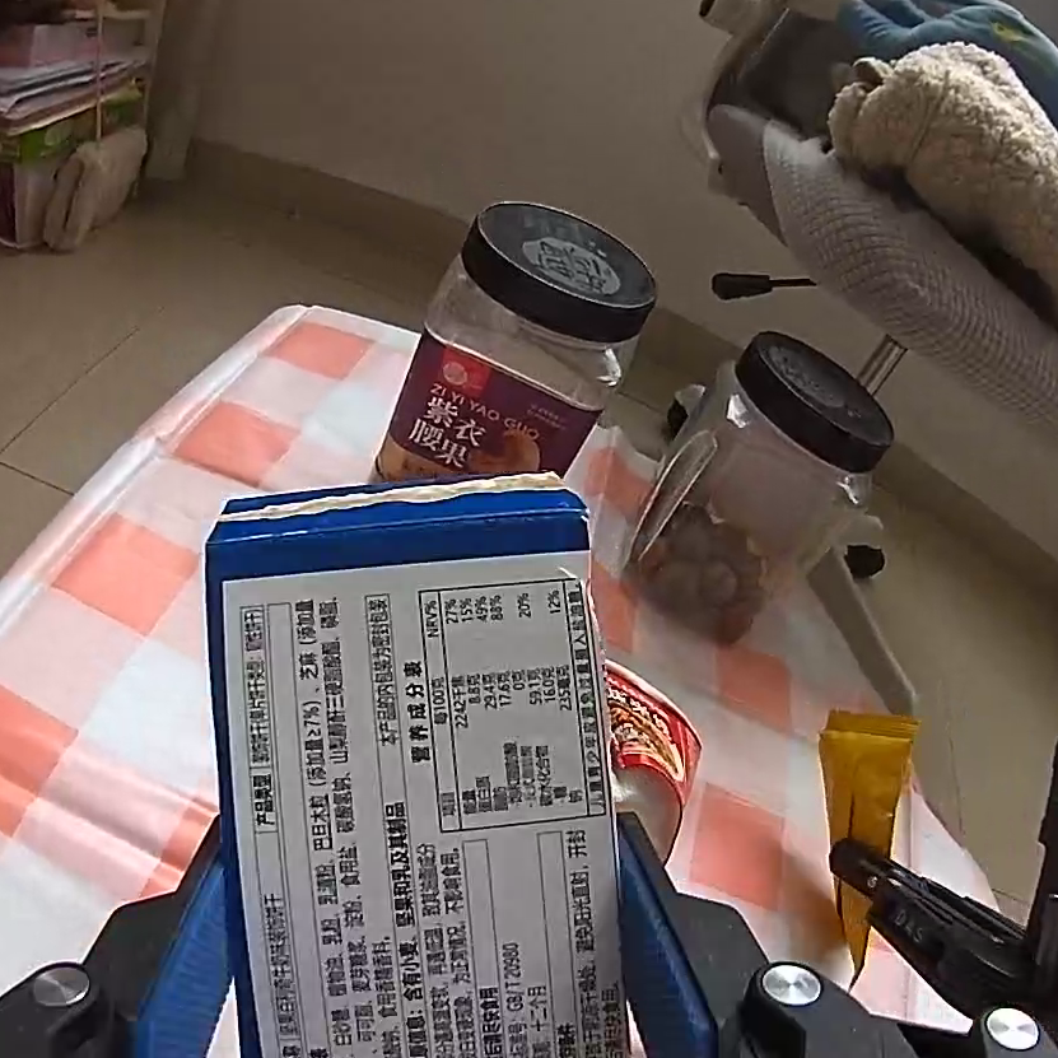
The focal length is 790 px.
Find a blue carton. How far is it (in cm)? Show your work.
Position in the image: (418, 741)
Edge pixels: (220, 825), (611, 795)
Span in pixels = √((611 - 220)² + (825 - 795)²) = 392 px
True span ≈ 5.5 cm
Distance = focal length · true span / span in pixels = 790 · 5.5 / 392 = 11.1 cm
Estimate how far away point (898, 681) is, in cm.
76.6
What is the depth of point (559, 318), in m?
0.32
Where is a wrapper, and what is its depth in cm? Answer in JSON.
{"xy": [863, 805], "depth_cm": 32.0}
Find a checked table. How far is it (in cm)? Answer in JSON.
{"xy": [36, 716], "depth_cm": 30.3}
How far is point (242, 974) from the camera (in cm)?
10.3
